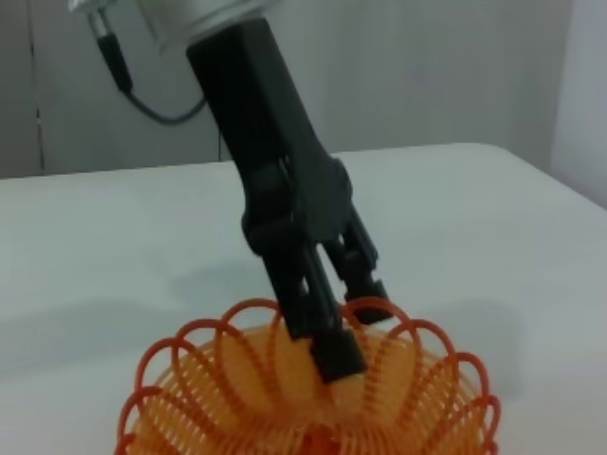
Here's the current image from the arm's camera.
How far away from the viewer does the surface at (219, 297) sit? (in millimeters)
=> 591
Estimate the camera's range to the surface at (461, 177). (in millimeters)
=> 794
between the surface at (293, 390) and the surface at (180, 143) which is further from camera
=> surface at (180, 143)
I'd like the distance from the camera to the surface at (226, 415). (in millimeters)
=> 437
